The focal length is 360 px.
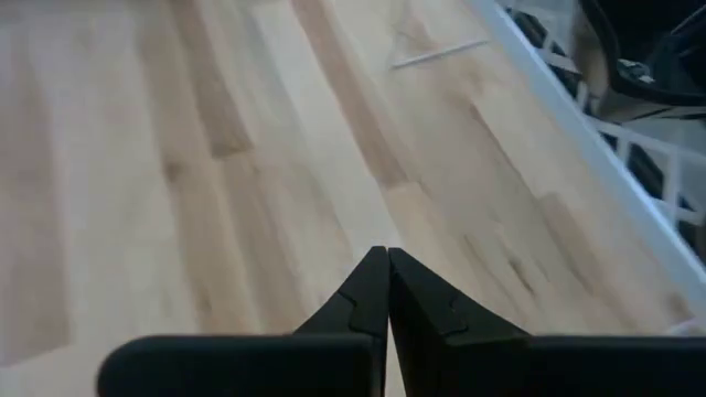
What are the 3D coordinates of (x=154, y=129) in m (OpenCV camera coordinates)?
(-0.183, -0.066, 0.328)

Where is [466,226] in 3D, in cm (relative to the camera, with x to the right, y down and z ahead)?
(9.4, 2.1, 30.0)

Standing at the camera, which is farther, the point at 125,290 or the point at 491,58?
the point at 491,58

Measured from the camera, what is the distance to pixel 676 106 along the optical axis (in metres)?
0.141

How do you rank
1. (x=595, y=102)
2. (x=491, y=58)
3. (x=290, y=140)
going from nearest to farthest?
(x=595, y=102)
(x=290, y=140)
(x=491, y=58)

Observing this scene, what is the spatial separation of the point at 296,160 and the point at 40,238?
8.30 inches

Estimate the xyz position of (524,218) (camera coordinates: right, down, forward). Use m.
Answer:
(0.146, 0.015, 0.306)

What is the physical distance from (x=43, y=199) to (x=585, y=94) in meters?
0.392

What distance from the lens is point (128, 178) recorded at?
30.6cm

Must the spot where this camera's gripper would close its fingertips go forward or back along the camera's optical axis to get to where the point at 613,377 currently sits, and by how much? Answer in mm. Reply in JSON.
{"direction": "back", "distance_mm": 73}

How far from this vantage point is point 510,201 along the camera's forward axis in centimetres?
31.1

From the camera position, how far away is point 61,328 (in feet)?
0.833

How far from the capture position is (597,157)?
0.167 meters

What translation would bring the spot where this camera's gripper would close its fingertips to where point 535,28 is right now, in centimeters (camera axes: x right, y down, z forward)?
(8.9, -11.4, 8.6)

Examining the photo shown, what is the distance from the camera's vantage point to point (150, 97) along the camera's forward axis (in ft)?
1.123

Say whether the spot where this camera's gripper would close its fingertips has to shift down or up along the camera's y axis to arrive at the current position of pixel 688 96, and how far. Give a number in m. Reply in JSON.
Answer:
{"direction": "up", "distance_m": 0.058}

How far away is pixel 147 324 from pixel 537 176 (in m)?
0.341

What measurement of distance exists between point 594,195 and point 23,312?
46.6 centimetres

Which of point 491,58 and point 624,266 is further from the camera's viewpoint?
point 491,58

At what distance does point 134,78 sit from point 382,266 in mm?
370

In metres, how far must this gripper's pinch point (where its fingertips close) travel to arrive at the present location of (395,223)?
0.190

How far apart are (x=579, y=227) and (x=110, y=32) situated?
49.6 centimetres

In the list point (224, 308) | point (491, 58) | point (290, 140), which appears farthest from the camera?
point (491, 58)

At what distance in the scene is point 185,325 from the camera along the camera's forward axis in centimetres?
25.9

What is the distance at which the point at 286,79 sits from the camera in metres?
0.359

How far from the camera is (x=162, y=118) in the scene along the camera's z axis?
0.333 meters

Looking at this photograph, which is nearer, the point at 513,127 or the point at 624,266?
the point at 624,266
